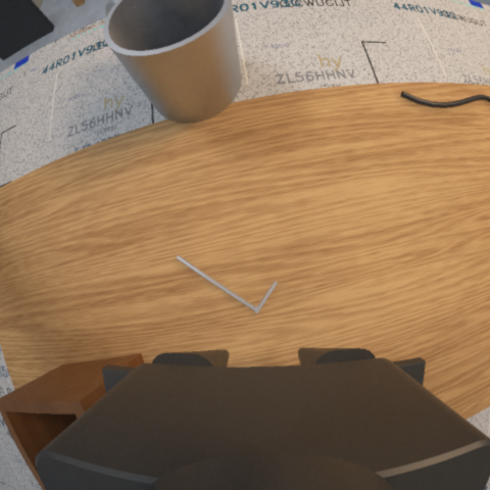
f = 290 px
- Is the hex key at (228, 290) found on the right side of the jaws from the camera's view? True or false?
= False.
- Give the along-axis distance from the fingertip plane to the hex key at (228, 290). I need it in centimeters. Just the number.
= 3.1
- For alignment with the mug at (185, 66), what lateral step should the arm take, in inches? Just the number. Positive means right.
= -1.5
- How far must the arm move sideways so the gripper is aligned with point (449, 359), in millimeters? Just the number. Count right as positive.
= 141
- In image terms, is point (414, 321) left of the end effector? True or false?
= False.
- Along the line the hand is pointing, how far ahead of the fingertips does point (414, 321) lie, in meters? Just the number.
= 0.032
